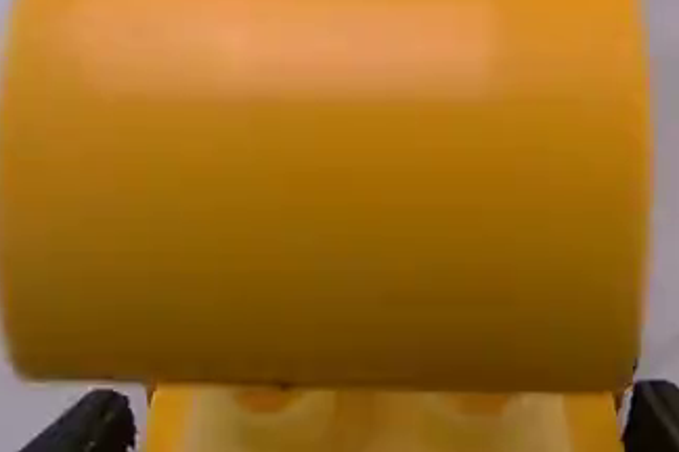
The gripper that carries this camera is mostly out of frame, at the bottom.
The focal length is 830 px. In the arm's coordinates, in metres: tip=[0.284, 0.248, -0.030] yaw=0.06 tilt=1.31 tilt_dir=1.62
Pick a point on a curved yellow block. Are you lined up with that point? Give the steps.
Curved yellow block: pixel (321, 166)
Going straight down, the gripper lands at: (390, 434)
Gap right in the picture ≈ -0.004 m
Gap up in the picture ≈ -0.020 m (as if seen from straight overhead; perspective puts the point's pixel above the landing spot)
Picture right, in the arm's axes = (cos(yaw), sin(yaw)) = (cos(0.06), sin(0.06)) = (0.998, 0.060)
Picture up, in the arm's axes = (-sin(yaw), cos(yaw)) = (-0.060, 0.998)
Move = gap right * picture right + gap up * picture up = -0.004 * (0.998, 0.060) + (-0.020) * (-0.060, 0.998) = (-0.003, -0.020) m
Goal = tip + move = (0.284, 0.248) + (-0.003, -0.020) = (0.281, 0.228) m
Distance to move = sqrt((-0.003)^2 + (-0.020)^2) = 0.02022 m
Lined up (within 0.02 m)? 0.02022 >= 0.02, so no
